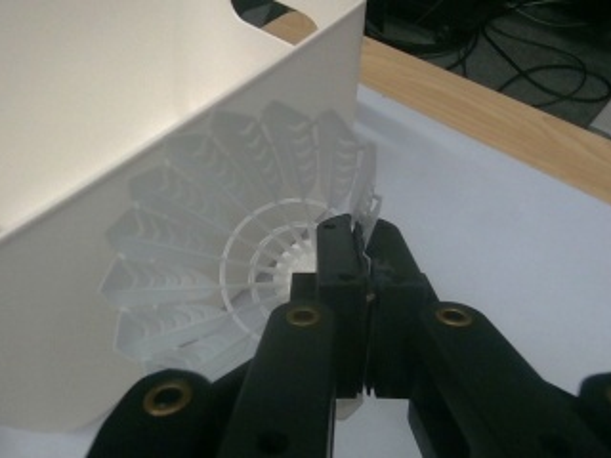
i need the depth for point column 482, row 346
I need it in m. Just the number.
0.063
What distance separates the white plastic shuttlecock at column 228, row 258 from the camera (m)? Just the number.
0.164
What's the z-distance of point column 587, row 291 from the camera (m)? Just the number.
0.254
For this image, determine the depth of point column 105, row 333. I need it in m. Just the number.
0.175
Range to point column 464, row 63 (m)? Just the number.
1.441
So how far away from us is point column 42, row 134 in this picture (m)? Just the number.
0.283
distance camera point column 464, row 300
I need it in m. Just the number.
0.255
Is point column 314, row 20 at less than 0.11 meters from the camera? True or false?
False.
